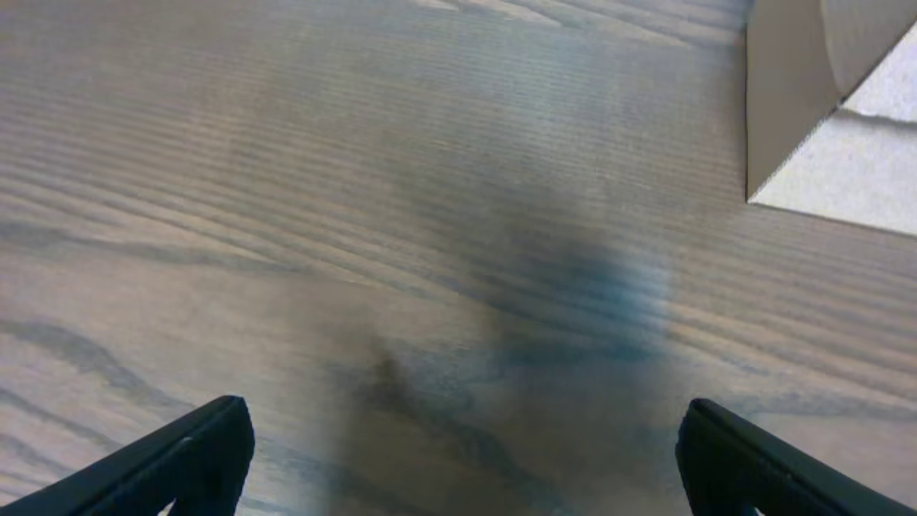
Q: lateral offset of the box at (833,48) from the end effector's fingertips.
Around 13.2 centimeters right.
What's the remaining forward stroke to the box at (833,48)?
Something like 10.9 centimeters.
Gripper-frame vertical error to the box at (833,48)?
The gripper should go 6.7 centimeters up.
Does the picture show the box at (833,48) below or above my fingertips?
The box at (833,48) appears above the fingertips in the picture.
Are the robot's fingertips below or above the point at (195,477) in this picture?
The robot's fingertips appear above the point at (195,477) in the picture.
